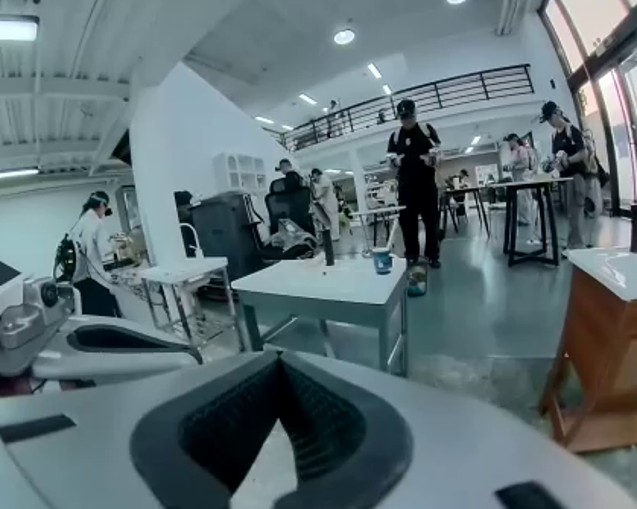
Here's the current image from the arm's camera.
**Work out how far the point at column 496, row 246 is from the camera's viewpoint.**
2.49 m or so.

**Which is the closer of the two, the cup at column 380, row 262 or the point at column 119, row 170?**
Closer: the cup at column 380, row 262

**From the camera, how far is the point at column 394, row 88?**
5.75 m or so.

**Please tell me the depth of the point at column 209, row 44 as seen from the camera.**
It's about 4.53 m away.

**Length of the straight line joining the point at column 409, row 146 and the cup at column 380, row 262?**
About 1.74 m, straight-line.

